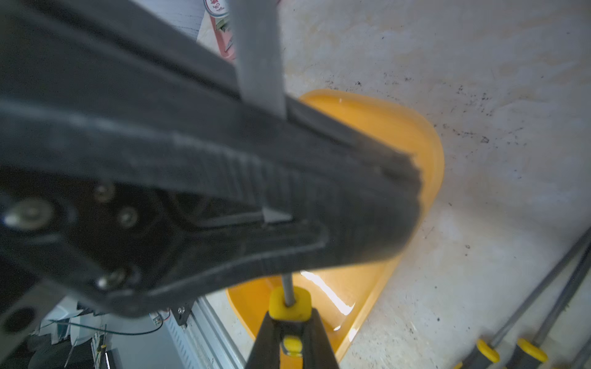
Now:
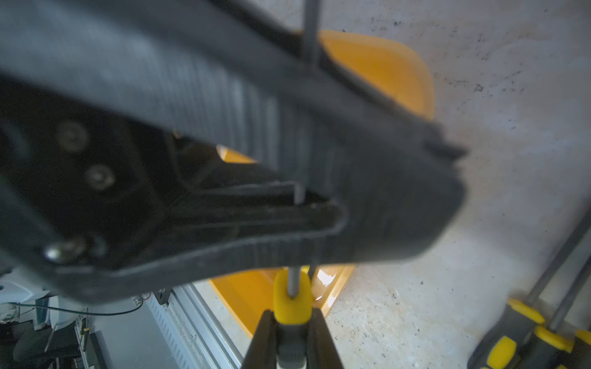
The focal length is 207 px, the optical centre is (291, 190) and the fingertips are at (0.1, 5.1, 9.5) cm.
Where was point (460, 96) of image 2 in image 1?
[468, 146]
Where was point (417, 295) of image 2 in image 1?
[434, 331]
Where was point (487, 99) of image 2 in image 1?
[493, 150]
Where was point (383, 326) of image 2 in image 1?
[401, 361]
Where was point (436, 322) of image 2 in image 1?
[453, 360]
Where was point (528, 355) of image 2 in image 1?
out of view
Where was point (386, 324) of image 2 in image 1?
[404, 358]
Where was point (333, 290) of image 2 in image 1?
[354, 323]
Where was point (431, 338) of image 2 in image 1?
out of view
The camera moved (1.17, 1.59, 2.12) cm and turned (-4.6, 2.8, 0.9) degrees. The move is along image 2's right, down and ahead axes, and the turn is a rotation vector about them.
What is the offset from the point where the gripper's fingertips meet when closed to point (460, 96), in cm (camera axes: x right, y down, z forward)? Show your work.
Match in image 1: (468, 146)
Lens distortion: small, but non-square pixels can throw off triangulation
Depth ≈ 15.9 cm
Right of the camera ≈ 13.0 cm
Down from the camera ≈ -6.8 cm
Offset = (right, down, depth) − fingertips = (13.0, -6.8, 15.9) − (0.1, 5.1, 9.5) = (12.9, -11.9, 6.4) cm
Between the fingers? no
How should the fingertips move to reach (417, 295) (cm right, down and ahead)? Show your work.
Match in image 1: (434, 331)
Lens distortion: small
With the camera's turn undone = (434, 331) rotated by (4.6, -2.8, -0.9) degrees = (415, 302)
Shift in y = 302 − 295 = 7 px, too small to triangulate
Depth ≈ 17.0 cm
Right of the camera ≈ 10.4 cm
Down from the camera ≈ 8.0 cm
Offset = (right, down, depth) − fingertips = (10.4, 8.0, 17.0) − (0.1, 5.1, 9.5) = (10.3, 2.9, 7.5) cm
Between the fingers? no
